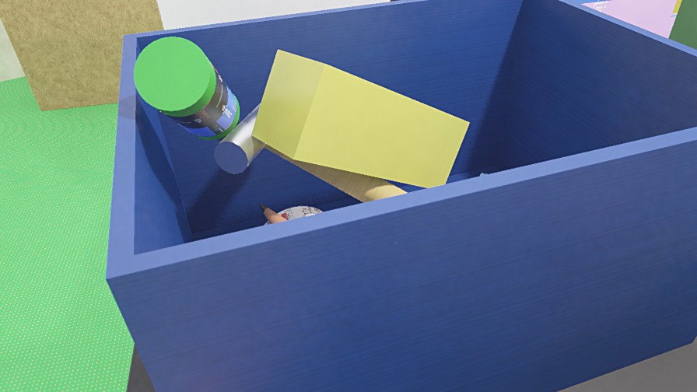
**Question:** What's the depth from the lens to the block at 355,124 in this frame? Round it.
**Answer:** It's roughly 0.36 m from the lens.

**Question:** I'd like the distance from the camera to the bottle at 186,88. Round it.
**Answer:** Around 0.29 m.

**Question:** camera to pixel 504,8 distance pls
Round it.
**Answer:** Maybe 0.51 m.

